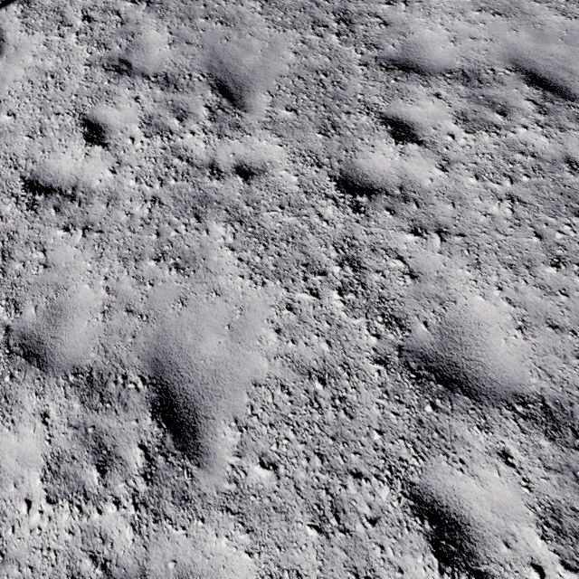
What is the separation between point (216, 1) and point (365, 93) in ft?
10.4

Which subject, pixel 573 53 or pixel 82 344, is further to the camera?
pixel 573 53

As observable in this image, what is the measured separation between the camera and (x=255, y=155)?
370 centimetres

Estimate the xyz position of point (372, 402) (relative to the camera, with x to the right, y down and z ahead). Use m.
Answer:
(0.74, 1.01, 2.59)

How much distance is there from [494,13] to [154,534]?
7586 millimetres

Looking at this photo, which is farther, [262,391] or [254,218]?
[254,218]

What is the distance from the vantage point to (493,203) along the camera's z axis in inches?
125

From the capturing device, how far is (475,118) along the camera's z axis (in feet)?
11.8

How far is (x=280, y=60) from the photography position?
4254mm

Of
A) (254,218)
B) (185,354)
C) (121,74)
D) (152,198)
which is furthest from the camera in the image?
(121,74)

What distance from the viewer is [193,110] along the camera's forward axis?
4.00 meters

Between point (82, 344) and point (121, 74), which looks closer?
point (82, 344)

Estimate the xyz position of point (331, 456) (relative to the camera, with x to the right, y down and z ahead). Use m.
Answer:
(0.36, 1.42, 2.47)

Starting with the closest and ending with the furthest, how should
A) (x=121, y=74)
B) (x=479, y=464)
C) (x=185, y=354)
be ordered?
(x=479, y=464), (x=185, y=354), (x=121, y=74)

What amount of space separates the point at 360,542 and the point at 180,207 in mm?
3753

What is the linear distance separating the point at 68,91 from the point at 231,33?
8.54 feet

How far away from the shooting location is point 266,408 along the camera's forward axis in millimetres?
2650

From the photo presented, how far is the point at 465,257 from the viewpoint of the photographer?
2965 mm

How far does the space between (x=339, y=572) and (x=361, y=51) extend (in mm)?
6060

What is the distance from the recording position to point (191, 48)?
4375 millimetres

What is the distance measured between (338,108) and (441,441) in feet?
13.3

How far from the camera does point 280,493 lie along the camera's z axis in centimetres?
240

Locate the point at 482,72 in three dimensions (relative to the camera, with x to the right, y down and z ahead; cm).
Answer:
(257, -289, 386)
